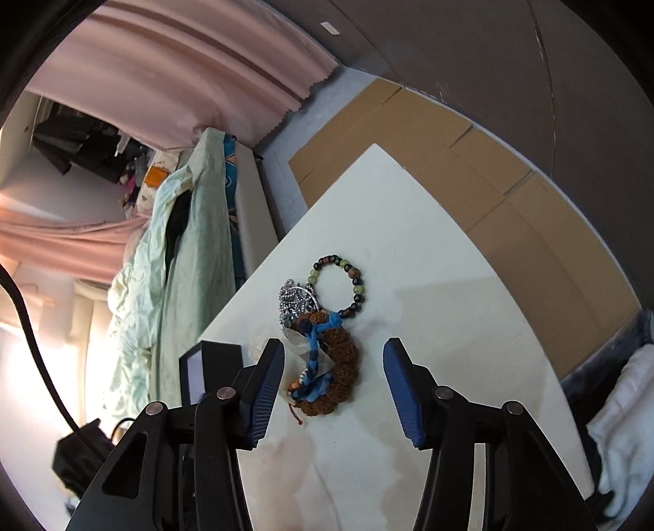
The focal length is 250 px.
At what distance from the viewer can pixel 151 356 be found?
0.737 meters

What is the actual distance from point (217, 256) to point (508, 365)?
63.6 centimetres

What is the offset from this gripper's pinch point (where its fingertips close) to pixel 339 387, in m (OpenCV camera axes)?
(0.006, 0.044, 0.052)

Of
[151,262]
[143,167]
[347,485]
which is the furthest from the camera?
[143,167]

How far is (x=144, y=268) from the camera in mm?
998

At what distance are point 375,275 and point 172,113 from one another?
1.491m

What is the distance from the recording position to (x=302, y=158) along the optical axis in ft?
3.676

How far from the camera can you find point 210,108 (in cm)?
105.7

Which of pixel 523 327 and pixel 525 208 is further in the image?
pixel 525 208

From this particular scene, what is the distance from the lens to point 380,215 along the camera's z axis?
8.06 inches

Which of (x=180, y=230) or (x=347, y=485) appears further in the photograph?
(x=180, y=230)

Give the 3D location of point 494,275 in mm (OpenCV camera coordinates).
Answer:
(102, -4, 133)

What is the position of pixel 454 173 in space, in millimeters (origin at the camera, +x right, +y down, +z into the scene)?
(345, -301, 597)

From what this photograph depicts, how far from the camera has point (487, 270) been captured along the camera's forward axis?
0.136 meters

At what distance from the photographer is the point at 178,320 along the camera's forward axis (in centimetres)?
53.3

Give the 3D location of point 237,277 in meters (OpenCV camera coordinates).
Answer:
(-0.249, -0.009, 0.640)

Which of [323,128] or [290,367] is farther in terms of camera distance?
[323,128]

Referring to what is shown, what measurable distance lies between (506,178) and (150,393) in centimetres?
130.6

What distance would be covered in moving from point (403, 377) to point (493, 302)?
8.8 cm

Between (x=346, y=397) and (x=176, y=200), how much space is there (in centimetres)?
80.7

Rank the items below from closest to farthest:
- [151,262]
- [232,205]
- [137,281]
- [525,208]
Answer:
[525,208] < [151,262] < [232,205] < [137,281]

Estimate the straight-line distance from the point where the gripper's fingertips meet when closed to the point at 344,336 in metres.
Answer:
0.066

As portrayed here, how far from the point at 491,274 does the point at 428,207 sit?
0.070m

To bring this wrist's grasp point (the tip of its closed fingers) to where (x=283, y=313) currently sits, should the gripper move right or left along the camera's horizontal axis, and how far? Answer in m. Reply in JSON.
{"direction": "left", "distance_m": 0.051}

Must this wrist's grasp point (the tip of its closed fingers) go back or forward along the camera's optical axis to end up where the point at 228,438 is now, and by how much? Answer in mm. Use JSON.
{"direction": "back", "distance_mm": 70}

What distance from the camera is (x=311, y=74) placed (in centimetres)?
108.5

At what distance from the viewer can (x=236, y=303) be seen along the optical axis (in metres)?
0.340
